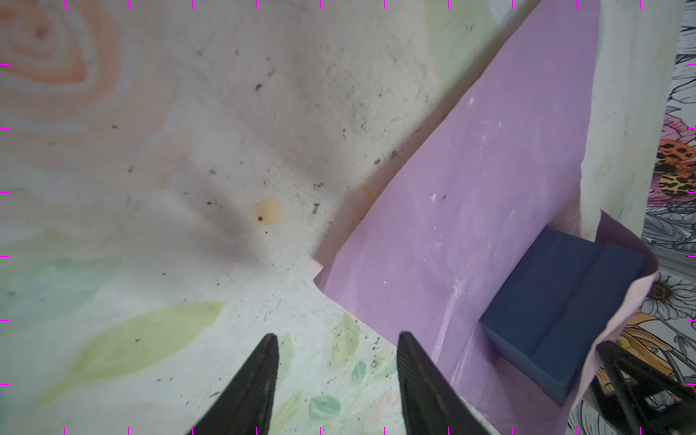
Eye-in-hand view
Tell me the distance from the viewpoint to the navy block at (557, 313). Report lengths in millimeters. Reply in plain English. Depth: 230 mm.
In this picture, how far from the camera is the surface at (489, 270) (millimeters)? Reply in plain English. Depth: 237 mm.
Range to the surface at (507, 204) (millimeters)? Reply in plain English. 216 mm.
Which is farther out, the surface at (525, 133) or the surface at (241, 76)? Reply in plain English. The surface at (525, 133), I'd say.
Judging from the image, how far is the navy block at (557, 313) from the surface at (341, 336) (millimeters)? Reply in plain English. Somewhere around 215 mm.
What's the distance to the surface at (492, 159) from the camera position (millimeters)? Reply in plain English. Close to 184 mm.
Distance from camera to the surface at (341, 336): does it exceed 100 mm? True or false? True.
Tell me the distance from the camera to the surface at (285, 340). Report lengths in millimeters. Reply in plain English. About 140 mm from the camera.
